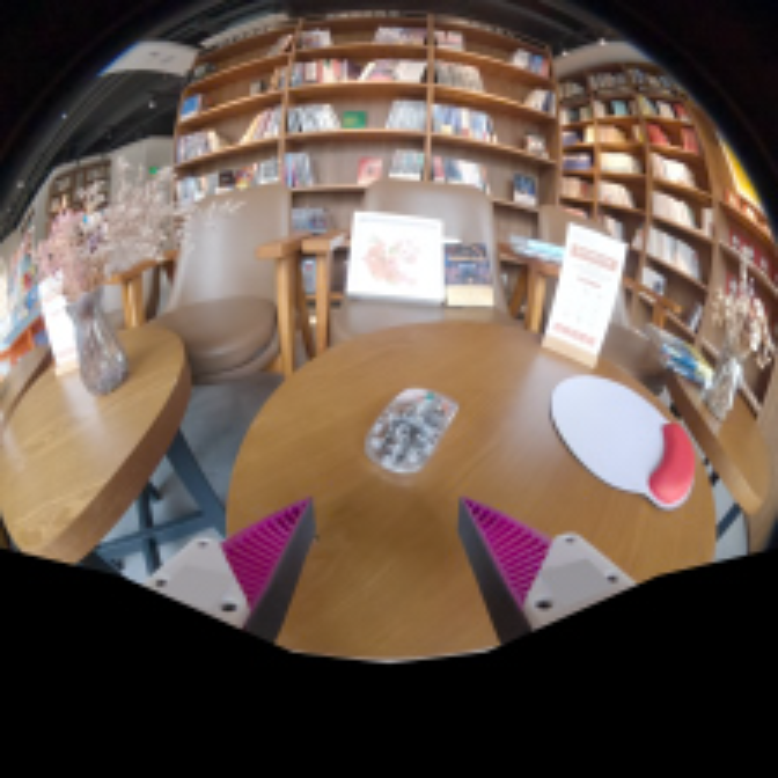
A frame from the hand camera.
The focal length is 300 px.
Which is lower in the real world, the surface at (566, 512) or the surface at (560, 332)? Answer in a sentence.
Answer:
The surface at (566, 512) is lower.
